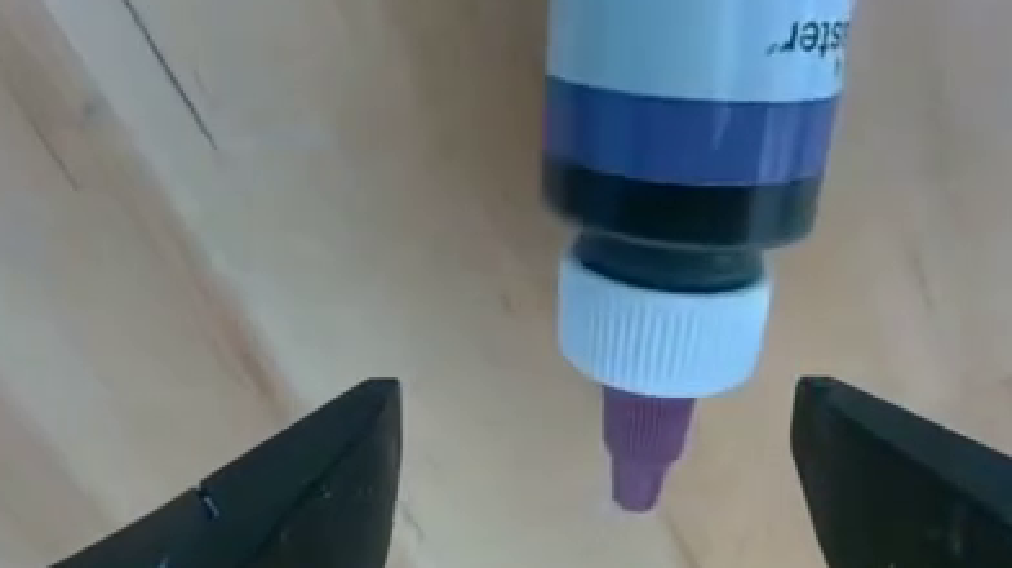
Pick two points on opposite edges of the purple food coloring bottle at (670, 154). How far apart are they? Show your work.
True span ≈ 3.2 cm
Endpoints: (546, 140), (822, 173)
Apparent span = √((822 − 546)² + (173 − 140)²) = 278 px
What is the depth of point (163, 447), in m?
0.147
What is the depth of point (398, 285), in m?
0.135
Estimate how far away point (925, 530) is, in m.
0.077
